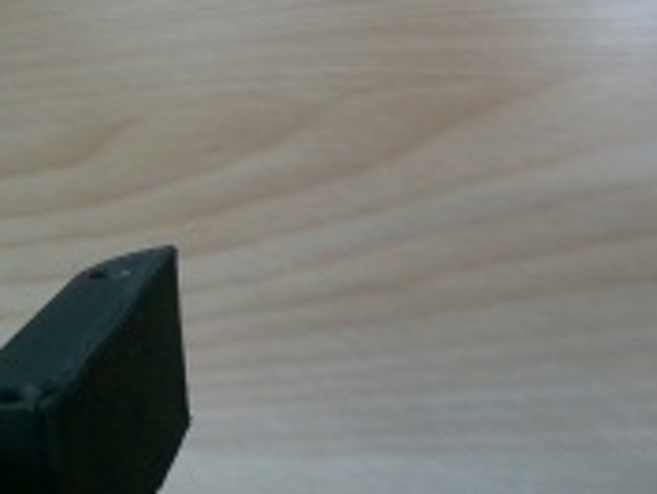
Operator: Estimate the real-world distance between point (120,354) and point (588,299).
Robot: 8.7cm
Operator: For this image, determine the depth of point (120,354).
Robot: 8.2cm
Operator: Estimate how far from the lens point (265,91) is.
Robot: 19.7cm
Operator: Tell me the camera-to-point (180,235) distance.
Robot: 17.8cm
